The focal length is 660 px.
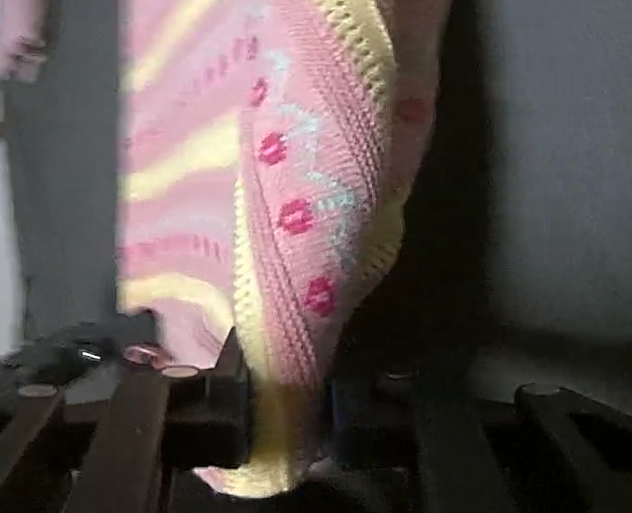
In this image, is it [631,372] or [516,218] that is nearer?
[631,372]

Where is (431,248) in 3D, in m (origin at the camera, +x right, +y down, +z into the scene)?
(0.033, -0.002, 0.185)

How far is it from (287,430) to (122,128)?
341mm

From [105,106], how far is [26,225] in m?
0.452

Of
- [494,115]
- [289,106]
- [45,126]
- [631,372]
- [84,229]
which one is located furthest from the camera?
[45,126]

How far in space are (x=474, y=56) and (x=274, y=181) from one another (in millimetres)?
79

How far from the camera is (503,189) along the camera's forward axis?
0.525 ft

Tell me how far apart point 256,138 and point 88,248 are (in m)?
0.463

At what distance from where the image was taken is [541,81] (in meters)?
0.144

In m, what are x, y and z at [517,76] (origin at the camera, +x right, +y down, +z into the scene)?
(0.049, -0.042, 0.150)

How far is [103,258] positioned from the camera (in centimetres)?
49.9

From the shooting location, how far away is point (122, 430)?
80 mm

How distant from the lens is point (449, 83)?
0.553ft

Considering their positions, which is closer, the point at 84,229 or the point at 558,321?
the point at 558,321

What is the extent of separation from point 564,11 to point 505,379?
93 mm

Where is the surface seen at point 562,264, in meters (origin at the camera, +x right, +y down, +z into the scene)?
(0.058, 0.003, 0.149)

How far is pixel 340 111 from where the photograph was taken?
107mm

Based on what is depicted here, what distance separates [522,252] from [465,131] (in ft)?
0.115

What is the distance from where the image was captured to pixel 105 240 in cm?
48.4

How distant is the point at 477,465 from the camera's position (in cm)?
7.4

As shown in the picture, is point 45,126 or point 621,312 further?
point 45,126

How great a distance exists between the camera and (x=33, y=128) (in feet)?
2.281

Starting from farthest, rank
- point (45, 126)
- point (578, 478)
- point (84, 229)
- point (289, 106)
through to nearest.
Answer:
point (45, 126) > point (84, 229) > point (289, 106) > point (578, 478)
